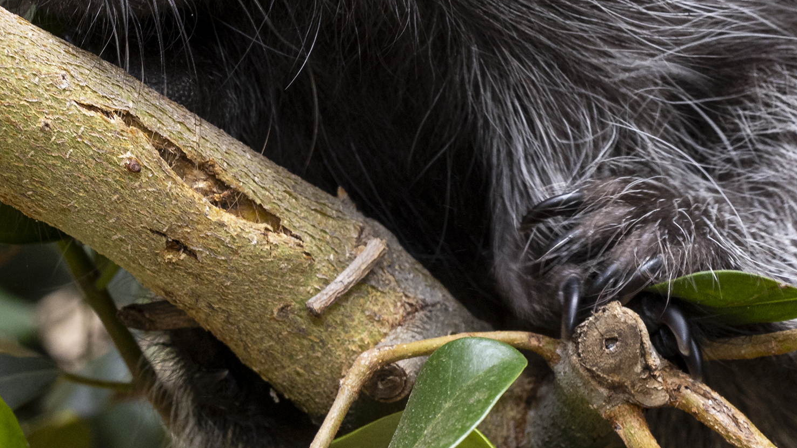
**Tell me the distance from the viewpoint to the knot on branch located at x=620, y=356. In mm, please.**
410 mm

